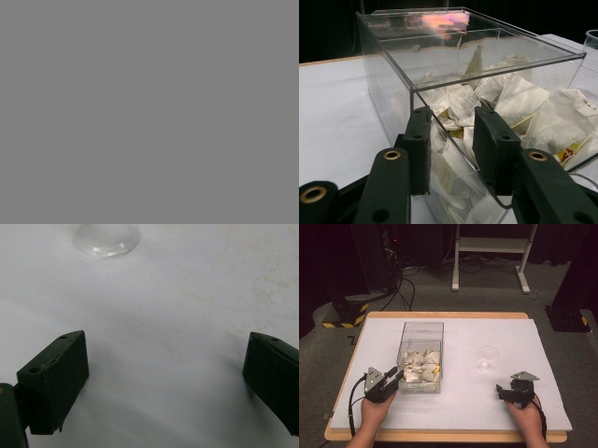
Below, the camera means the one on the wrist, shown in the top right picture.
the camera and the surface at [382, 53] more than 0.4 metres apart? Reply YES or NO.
NO.

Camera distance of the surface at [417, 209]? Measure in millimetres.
168 millimetres.

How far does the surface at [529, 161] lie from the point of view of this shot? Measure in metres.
0.068 metres.

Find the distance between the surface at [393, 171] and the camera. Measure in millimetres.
60 millimetres.

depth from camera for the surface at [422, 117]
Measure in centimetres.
9.2 centimetres.

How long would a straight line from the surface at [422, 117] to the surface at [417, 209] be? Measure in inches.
4.4 inches.

